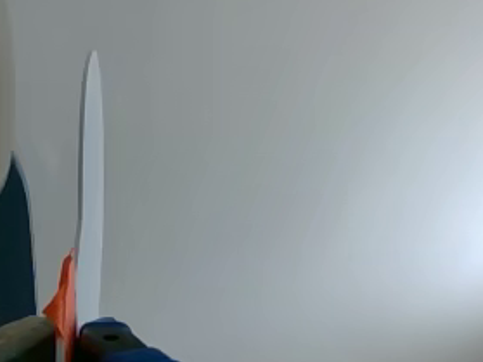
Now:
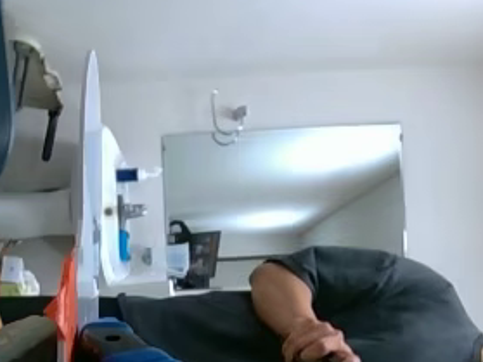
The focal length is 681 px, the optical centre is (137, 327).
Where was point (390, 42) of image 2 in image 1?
[367, 358]
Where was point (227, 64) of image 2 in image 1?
out of view
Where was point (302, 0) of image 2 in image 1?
[286, 325]
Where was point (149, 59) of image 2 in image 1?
out of view
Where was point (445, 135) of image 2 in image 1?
out of view
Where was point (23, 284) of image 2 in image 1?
out of view
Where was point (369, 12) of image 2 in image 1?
[347, 336]
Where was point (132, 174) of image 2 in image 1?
out of view
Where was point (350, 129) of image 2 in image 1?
out of view
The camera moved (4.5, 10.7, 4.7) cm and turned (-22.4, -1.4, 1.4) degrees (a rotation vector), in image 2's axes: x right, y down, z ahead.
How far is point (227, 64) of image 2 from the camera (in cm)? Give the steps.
Same point in image 1: out of view, so can't triangulate
Depth ≈ 246.6 cm
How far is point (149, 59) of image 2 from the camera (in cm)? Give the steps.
Same point in image 1: out of view, so can't triangulate
Depth ≈ 240.8 cm
